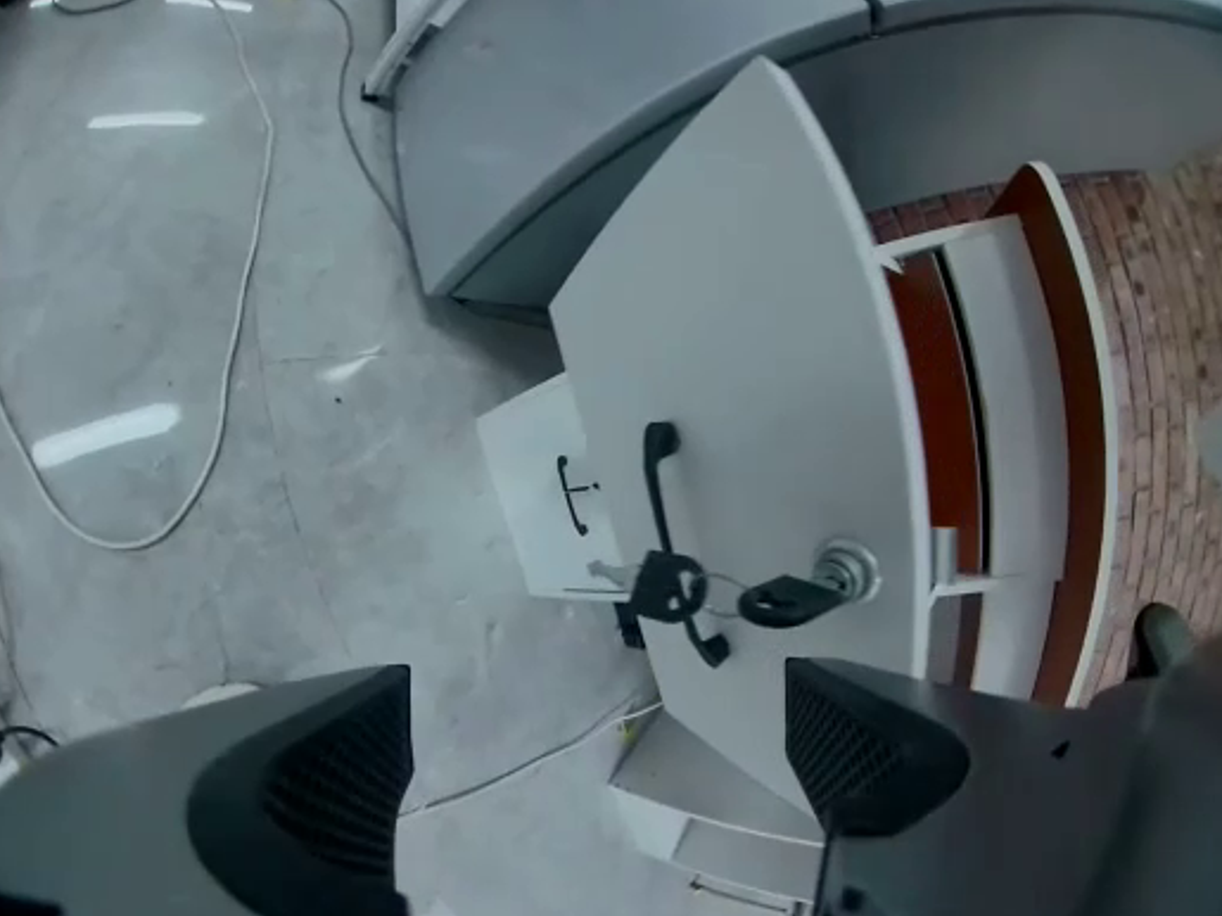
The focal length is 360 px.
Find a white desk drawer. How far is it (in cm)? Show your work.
Pixel: (532, 437)
Edge pixels: (520, 397), (580, 597)
Span in pixels = sqrt((580 - 520)^2 + (597 - 397)^2) = 209 px
Physical span ≈ 35.2 cm
Depth = focal length * physical span / span in pixels = 360 * 35.2 / 209 = 60.6 cm
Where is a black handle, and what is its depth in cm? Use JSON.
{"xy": [568, 490], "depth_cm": 54.2}
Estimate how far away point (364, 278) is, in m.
0.487
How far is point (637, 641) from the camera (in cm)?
83.5
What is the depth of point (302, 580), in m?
0.372
